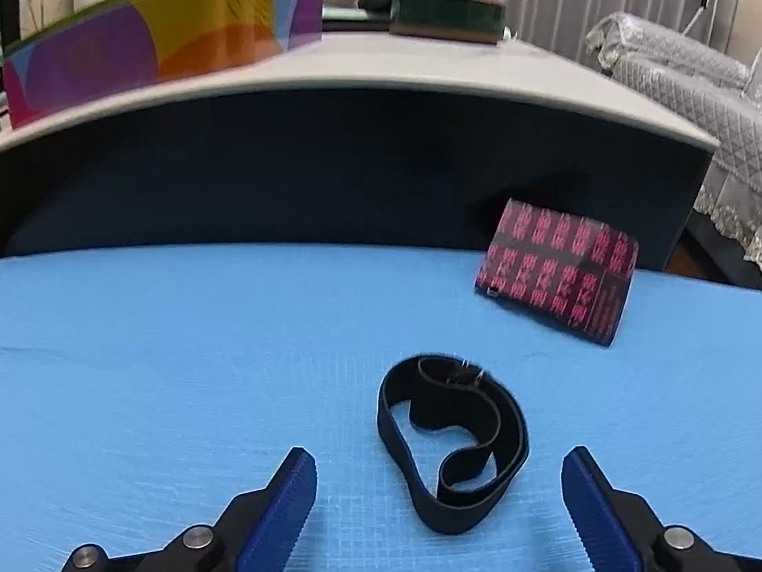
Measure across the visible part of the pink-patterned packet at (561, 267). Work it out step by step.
True size ≈ 7.6 cm
Opposite edges: (492, 239), (627, 295)
Size in pixels = sqrt((627 - 492)^2 + (295 - 239)^2) = 146 px
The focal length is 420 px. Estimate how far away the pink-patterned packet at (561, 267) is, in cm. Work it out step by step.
Distance = focal length * true size / size in pixels = 420 * 7.6 / 146 = 21.9 cm
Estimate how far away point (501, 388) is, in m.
0.148
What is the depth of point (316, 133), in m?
0.193
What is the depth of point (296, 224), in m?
0.229
